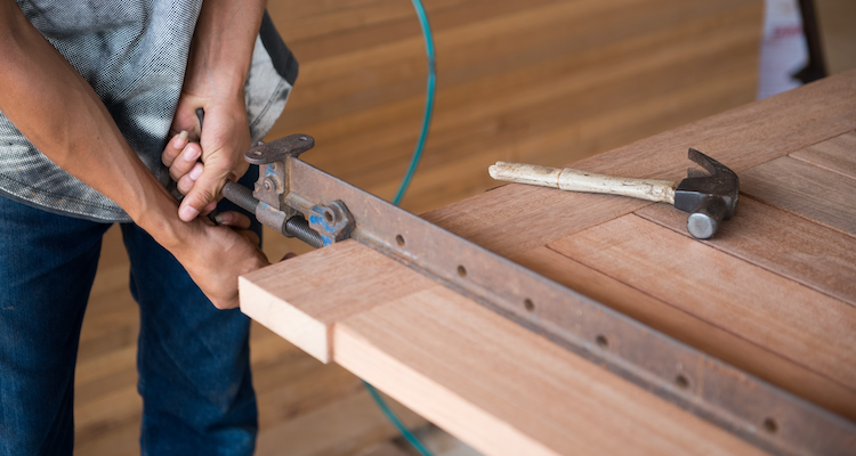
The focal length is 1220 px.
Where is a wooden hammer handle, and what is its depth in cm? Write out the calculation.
Location: (584, 180)
Opposite edges: (489, 169), (673, 192)
Span in the image = √((673 - 489)² + (192 - 169)²) = 185 px
Physical span ≈ 21.0 cm
Depth = focal length · physical span / span in the image = 1220 · 21.0 / 185 = 138.5 cm
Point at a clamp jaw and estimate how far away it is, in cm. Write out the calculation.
Location: (288, 202)
Opposite edges: (244, 153), (336, 242)
Span in the image = √((336 - 244)² + (242 - 153)²) = 128 px
Physical span ≈ 14.4 cm
Depth = focal length · physical span / span in the image = 1220 · 14.4 / 128 = 137.2 cm
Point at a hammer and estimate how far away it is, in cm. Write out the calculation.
Location: (680, 194)
Opposite edges: (489, 169), (735, 198)
Span in the image = √((735 - 489)² + (198 - 169)²) = 248 px
Physical span ≈ 27.1 cm
Depth = focal length · physical span / span in the image = 1220 · 27.1 / 248 = 133.3 cm
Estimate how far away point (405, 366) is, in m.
1.12
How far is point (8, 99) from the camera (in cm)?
136.6
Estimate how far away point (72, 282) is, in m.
1.64
